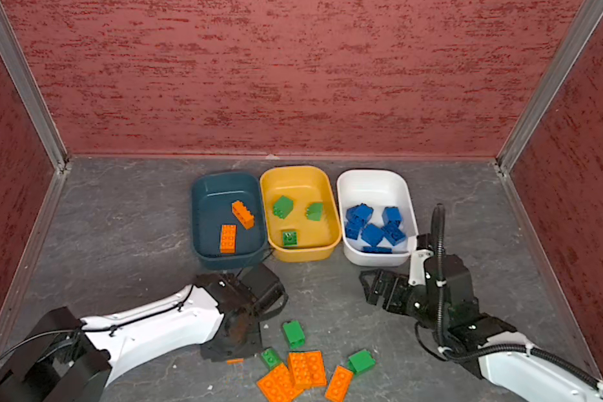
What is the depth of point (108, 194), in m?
1.172
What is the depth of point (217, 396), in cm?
86.0
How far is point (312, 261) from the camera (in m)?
1.039
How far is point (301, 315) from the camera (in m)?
0.963
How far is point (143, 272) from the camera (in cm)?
102.6
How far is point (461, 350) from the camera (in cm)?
64.4
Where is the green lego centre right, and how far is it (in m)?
(295, 335), 0.905 m
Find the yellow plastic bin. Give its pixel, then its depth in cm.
(303, 223), 111.0 cm
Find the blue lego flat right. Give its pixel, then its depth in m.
(353, 224), 1.066 m
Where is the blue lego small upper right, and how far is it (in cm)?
(392, 215), 108.9 cm
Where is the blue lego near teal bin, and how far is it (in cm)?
(372, 235), 107.0 cm
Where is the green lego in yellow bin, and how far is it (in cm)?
(283, 206), 111.7 cm
